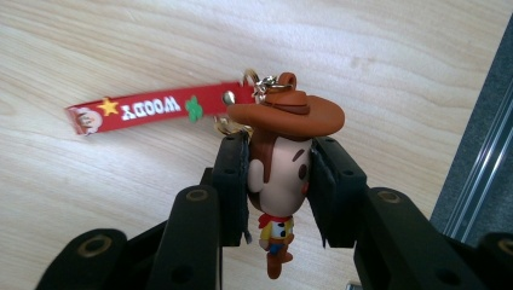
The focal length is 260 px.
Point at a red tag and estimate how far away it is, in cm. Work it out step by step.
Pixel: (105, 115)
Edges: (159, 92), (162, 119)
Apparent span = sqrt((162 - 159)^2 + (119 - 92)^2) = 27 px
True span: about 1.6 cm
Depth = focal length * true span / apparent span = 260 * 1.6 / 27 = 15.4 cm
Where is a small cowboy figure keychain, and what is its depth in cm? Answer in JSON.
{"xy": [293, 117], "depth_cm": 8.5}
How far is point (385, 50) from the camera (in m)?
0.171
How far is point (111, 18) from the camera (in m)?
0.159
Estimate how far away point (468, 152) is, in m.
0.922
